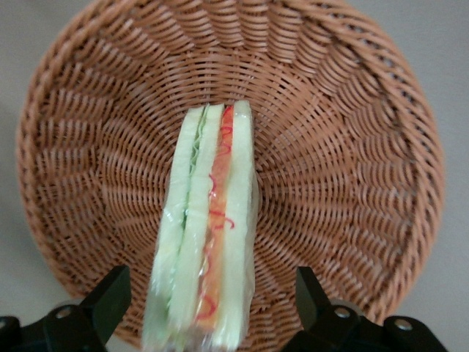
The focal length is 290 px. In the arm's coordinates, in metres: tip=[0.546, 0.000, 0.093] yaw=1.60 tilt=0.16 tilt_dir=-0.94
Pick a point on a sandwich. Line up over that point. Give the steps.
Sandwich: at (209, 234)
Going straight down, the gripper lands at: (215, 270)
Gap right in the image ≈ -0.001 m
Gap up in the image ≈ 0.025 m
Image right, in the arm's axes = (cos(yaw), sin(yaw)) = (cos(1.60), sin(1.60)) = (-0.029, 1.000)
Image up, in the arm's axes = (-sin(yaw), cos(yaw)) = (-1.000, -0.029)
Move = gap right * image right + gap up * image up = -0.001 * (-0.029, 1.000) + 0.025 * (-1.000, -0.029) = (-0.025, -0.002) m
Goal = tip + move = (0.546, 0.000) + (-0.025, -0.002) = (0.521, -0.002) m
Distance to move = sqrt((-0.025)^2 + (-0.002)^2) = 0.025 m
Already lined up (within 0.02 m)? 0.025 >= 0.02, so no
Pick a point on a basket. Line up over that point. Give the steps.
Basket: at (352, 147)
Going straight down, the gripper lands at: (215, 270)
Gap right in the image ≈ 0.092 m
Gap up in the image ≈ 0.060 m
Image right, in the arm's axes = (cos(yaw), sin(yaw)) = (cos(1.60), sin(1.60)) = (-0.029, 1.000)
Image up, in the arm's axes = (-sin(yaw), cos(yaw)) = (-1.000, -0.029)
Move = gap right * image right + gap up * image up = 0.092 * (-0.029, 1.000) + 0.060 * (-1.000, -0.029) = (-0.063, 0.090) m
Goal = tip + move = (0.546, 0.000) + (-0.063, 0.090) = (0.483, 0.090) m
Distance to move = sqrt((-0.063)^2 + 0.090^2) = 0.110 m
Already lined up (within 0.02 m)? 0.110 >= 0.02, so no
